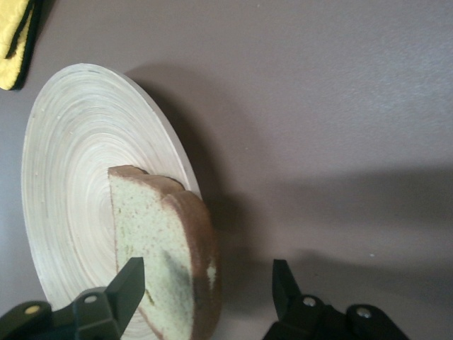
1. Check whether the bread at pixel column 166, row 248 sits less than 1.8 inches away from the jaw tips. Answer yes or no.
yes
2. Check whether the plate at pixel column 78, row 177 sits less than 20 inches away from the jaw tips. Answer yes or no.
yes
